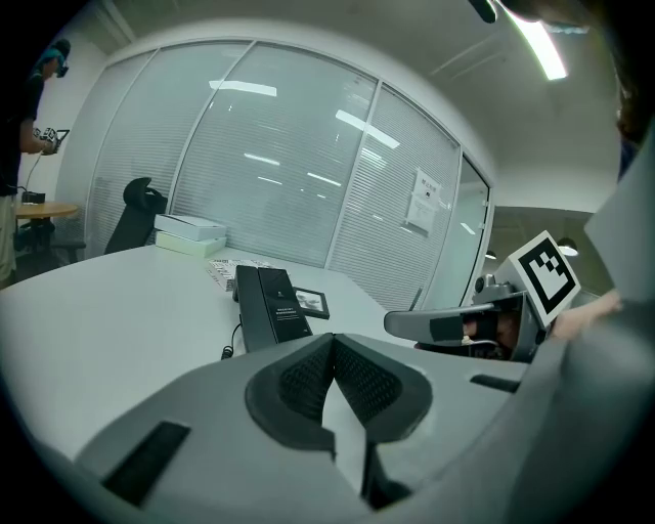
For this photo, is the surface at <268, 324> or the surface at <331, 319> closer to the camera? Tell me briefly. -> The surface at <268, 324>, I think.
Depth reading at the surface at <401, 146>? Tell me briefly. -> Close to 998 mm.
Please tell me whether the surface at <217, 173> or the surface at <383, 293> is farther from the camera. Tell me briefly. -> Probably the surface at <383, 293>.
